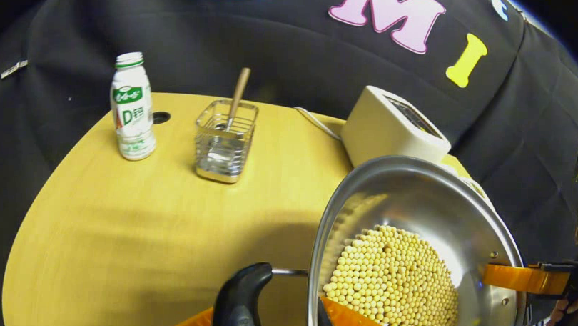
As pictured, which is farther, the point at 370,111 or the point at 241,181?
the point at 370,111

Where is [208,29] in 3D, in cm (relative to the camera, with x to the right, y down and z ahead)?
(-19.4, -40.2, 47.0)

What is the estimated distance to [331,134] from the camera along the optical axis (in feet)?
1.81

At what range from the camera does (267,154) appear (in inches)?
16.70

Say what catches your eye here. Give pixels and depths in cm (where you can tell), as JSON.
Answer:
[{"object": "wooden table", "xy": [119, 236], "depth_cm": 21.9}, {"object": "wire basket", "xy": [226, 143]}, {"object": "white plastic bottle", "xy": [133, 106], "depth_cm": 27.1}]

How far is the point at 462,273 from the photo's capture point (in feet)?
0.63

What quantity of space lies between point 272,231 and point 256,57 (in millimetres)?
504

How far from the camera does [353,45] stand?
1.797ft

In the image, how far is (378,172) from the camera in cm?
17.7

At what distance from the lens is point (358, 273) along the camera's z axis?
0.554 ft

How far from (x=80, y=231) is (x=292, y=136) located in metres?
0.45

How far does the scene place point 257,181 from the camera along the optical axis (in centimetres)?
36.0

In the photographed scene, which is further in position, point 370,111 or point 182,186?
point 370,111

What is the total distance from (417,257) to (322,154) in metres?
0.31

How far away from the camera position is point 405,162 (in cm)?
19.0

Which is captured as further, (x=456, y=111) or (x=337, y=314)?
(x=456, y=111)

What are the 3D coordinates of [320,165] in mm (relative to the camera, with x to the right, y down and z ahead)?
(62, 5, 442)

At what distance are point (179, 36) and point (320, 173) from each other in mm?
527
